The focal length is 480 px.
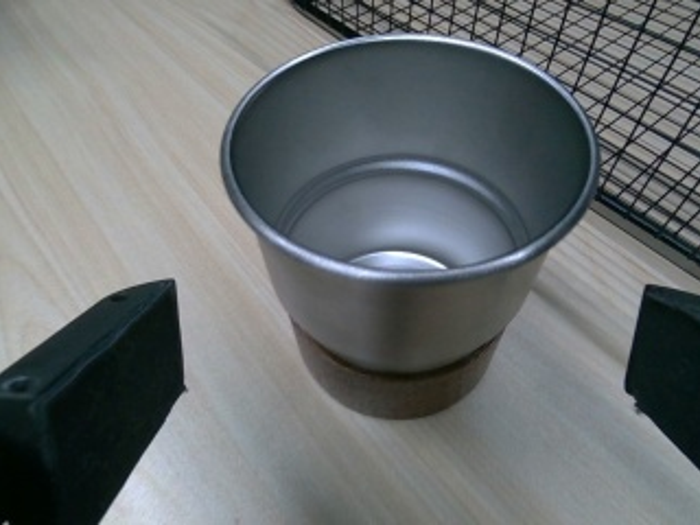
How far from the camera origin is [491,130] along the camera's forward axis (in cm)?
12.9

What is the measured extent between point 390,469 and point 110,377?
98 millimetres

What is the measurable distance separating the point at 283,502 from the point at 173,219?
123 millimetres

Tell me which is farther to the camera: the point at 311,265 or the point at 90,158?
the point at 90,158

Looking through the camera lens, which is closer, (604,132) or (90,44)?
(604,132)

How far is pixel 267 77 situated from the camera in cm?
11.5

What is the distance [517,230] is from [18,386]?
0.383ft

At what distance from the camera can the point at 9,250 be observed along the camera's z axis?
19.7 centimetres

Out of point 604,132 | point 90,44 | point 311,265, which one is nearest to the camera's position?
point 311,265

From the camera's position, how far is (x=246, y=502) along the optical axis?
0.452 ft

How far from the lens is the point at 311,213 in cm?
15.0

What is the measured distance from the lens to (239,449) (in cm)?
14.6

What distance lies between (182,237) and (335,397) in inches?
3.74

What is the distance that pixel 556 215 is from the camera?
0.108m

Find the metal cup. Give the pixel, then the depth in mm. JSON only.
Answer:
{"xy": [407, 230], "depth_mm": 167}

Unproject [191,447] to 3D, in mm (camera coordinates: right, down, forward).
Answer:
(-49, 57, 147)

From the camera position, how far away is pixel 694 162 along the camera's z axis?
208 millimetres

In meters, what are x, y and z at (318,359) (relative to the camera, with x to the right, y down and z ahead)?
(-0.009, 0.028, 0.137)
